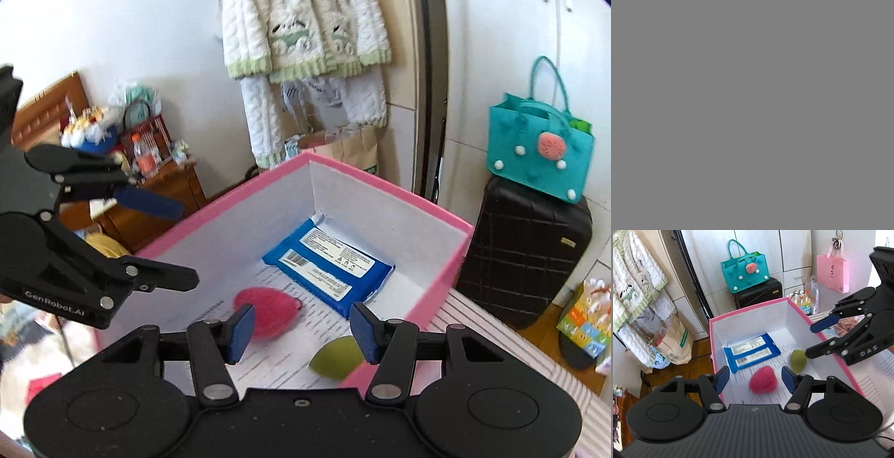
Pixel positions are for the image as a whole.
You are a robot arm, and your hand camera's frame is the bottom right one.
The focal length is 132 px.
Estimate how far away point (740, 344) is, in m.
0.350
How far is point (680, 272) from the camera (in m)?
0.875
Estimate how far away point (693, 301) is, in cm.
110.4
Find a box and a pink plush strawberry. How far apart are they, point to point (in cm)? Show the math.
Box: pixel (750, 312), depth ≈ 31.6 cm
Pink plush strawberry: pixel (763, 381), depth ≈ 25.7 cm
Offset across the image ≈ 15.4 cm
Depth offset = 31.6 - 25.7 = 5.9 cm
Straight-line distance = √(offset across the image² + depth offset²) = √(15.4² + 5.9²) = 16.5 cm
